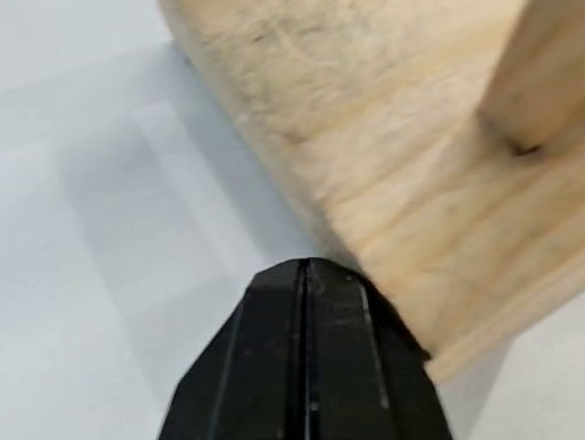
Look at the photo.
- Between the point at 437,16 and the point at 502,170, which is nearer the lens?
- The point at 502,170
- Say the depth of the pale rectangular wooden seat board near 399,96.
- About 9.1cm
- Camera distance of the point at 450,165?
- About 8.0cm
- At what distance from the camera does the point at 237,264 appear?
- About 11.1cm
- 20cm — is the point at 323,167 closer than that to the camera? True or false?
- True
- Measure the point at 437,16 to the pale rectangular wooden seat board near 399,96, straight line.
- About 2.7cm
- Please tell me the depth of the point at 429,273 as seen from the camera.
- About 7.2cm
